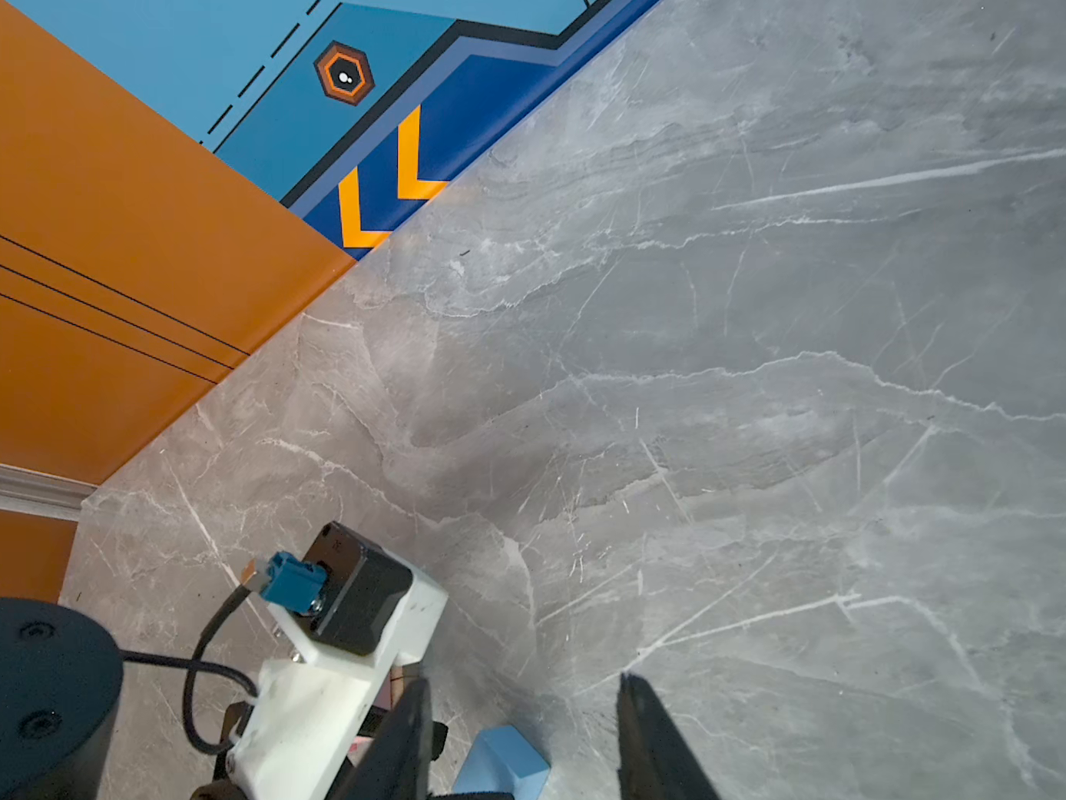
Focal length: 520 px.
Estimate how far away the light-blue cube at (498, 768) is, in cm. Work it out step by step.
Real size ≈ 3.9 cm
Endpoints: (470, 750), (539, 796)
Size in pixels = √((539 - 470)² + (796 - 750)²) = 83 px
Depth = focal length × real size / size in pixels = 520 × 3.9 / 83 = 24.4 cm
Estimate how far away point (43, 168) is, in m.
0.441
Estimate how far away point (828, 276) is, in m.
0.260
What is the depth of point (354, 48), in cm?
41.9
